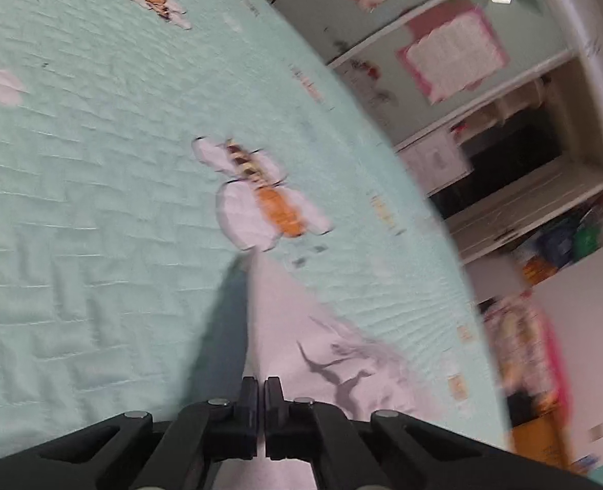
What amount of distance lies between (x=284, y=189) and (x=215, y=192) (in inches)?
3.64

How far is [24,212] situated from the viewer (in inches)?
4.24

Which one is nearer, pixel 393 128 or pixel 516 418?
pixel 516 418

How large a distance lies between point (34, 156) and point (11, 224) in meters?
0.034

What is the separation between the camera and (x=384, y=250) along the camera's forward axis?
0.458 meters

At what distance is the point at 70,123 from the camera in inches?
5.63

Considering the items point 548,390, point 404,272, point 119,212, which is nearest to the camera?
point 119,212

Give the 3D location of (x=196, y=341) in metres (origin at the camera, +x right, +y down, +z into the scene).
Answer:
(-0.043, 0.040, 0.151)

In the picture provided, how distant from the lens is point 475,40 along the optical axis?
1.833 m

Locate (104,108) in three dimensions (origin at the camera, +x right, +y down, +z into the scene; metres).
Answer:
(-0.097, -0.073, 0.167)

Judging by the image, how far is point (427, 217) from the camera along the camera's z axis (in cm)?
96.5

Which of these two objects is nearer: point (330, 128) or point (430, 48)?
point (330, 128)

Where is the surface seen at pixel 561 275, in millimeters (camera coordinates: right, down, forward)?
(1847, 144, 2242)

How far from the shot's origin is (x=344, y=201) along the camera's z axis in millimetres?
415

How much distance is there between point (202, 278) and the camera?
0.568ft

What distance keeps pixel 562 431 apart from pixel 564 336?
3.107 ft

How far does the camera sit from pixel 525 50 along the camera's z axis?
1.793m

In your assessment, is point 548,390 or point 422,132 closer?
point 548,390

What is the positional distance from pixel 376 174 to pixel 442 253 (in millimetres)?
370

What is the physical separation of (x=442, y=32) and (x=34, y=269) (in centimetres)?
232.0

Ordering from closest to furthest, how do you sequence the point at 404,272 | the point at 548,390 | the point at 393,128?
the point at 404,272
the point at 548,390
the point at 393,128

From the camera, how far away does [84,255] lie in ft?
0.403

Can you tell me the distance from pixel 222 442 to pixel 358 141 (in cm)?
63.2
